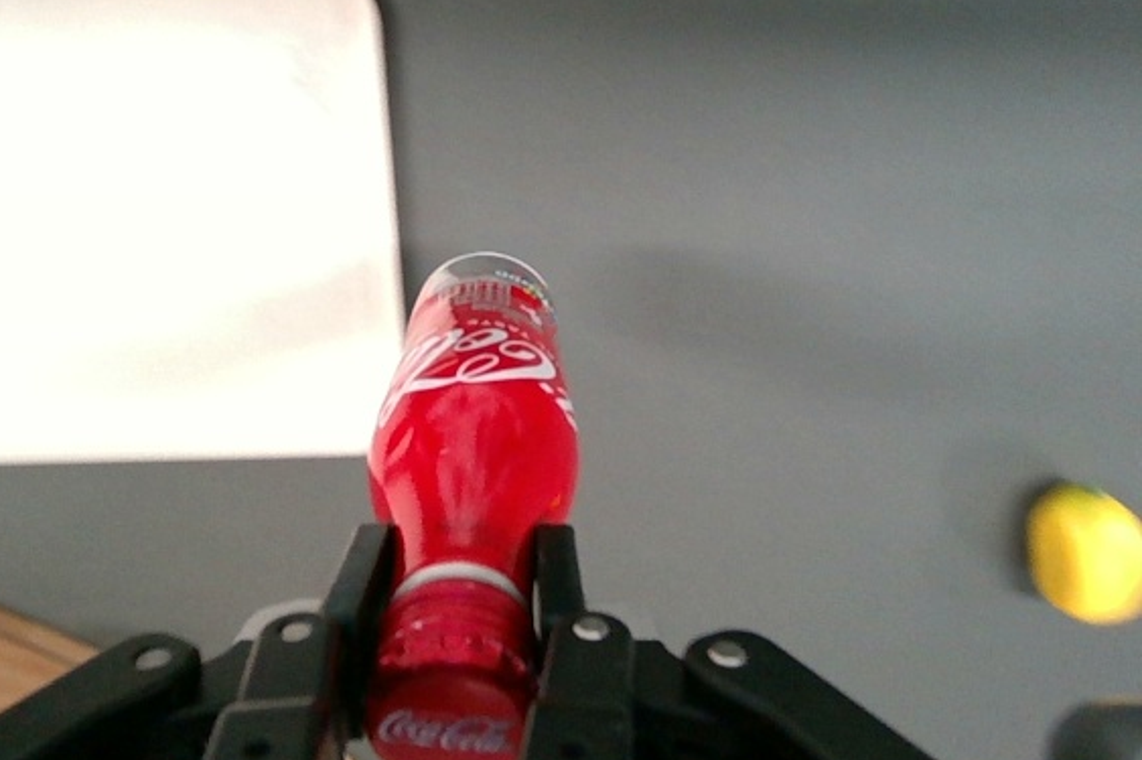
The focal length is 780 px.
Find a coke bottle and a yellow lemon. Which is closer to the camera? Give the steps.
Coke bottle: at (475, 422), depth ≈ 16.3 cm
Yellow lemon: at (1084, 552), depth ≈ 42.7 cm
Compare the depths: 16.3 < 42.7
Answer: coke bottle
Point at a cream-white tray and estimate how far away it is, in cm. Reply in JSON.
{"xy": [108, 199], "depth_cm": 41.2}
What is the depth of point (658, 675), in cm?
10.4
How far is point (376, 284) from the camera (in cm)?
42.3
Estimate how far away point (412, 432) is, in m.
0.165
